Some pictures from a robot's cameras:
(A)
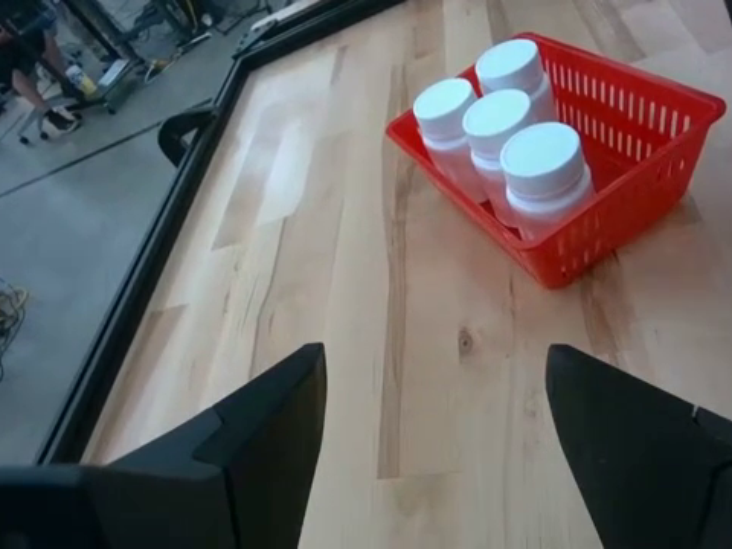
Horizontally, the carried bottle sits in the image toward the right.
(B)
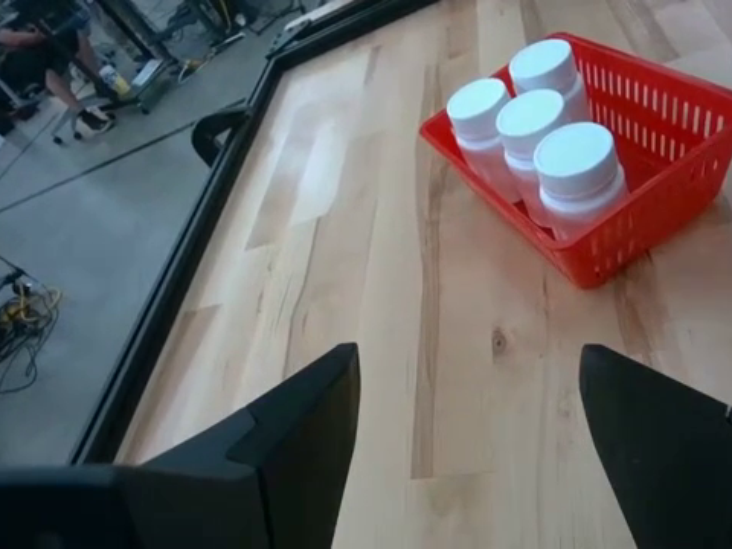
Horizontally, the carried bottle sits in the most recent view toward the right.
